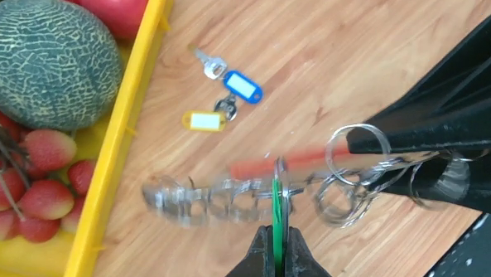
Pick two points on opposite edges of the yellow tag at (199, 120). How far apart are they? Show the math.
True span ≈ 4.9 cm
Edge pixels: (182, 120), (226, 122)
Span in pixels = √((226 − 182)² + (122 − 120)²) = 44 px
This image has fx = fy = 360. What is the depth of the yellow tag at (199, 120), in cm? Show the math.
Distance from the camera = focal length × true span ÷ span in pixels = 360 × 4.9 ÷ 44 = 40.1 cm
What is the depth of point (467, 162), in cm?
13.4
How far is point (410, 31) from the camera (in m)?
0.42
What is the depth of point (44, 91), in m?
0.29
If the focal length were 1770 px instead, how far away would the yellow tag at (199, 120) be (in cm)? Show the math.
Distance from the camera = focal length × true span ÷ span in pixels = 1770 × 4.9 ÷ 44 = 197.1 cm
